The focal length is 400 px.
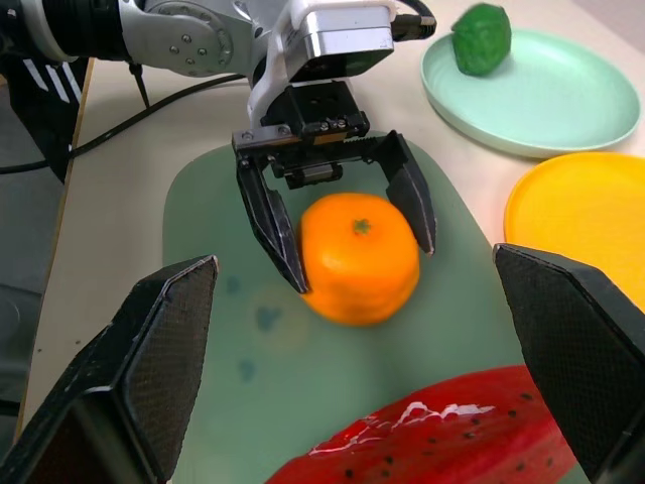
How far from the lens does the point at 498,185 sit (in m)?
0.313

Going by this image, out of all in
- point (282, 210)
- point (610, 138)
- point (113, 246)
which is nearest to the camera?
point (282, 210)

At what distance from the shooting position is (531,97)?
1.275 feet

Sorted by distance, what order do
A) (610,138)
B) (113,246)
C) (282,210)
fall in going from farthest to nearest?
(610,138)
(113,246)
(282,210)

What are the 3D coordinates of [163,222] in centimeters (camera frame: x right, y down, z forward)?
(-10.4, -1.3, 27.0)

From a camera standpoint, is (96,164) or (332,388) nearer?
(332,388)

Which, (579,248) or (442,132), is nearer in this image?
(579,248)

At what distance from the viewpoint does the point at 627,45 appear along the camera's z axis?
46.9 centimetres

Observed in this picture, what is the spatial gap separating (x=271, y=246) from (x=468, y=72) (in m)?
0.316

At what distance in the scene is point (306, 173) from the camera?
226mm

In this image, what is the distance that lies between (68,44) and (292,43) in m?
0.171

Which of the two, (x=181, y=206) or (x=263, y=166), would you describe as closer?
(x=263, y=166)

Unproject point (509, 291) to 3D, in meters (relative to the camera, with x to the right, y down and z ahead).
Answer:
(0.047, 0.012, 0.097)

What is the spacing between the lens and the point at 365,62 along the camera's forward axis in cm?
16.9

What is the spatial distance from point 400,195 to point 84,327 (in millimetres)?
198

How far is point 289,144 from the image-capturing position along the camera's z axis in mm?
201

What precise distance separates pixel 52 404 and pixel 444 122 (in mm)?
362

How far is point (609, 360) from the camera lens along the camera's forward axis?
0.207 ft

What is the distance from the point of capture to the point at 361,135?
0.208 m

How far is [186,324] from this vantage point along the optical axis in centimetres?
7.9

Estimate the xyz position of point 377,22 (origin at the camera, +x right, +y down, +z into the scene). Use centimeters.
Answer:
(2.4, -8.5, 15.3)

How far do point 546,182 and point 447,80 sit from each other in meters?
0.152

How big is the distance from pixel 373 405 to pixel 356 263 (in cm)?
7.8
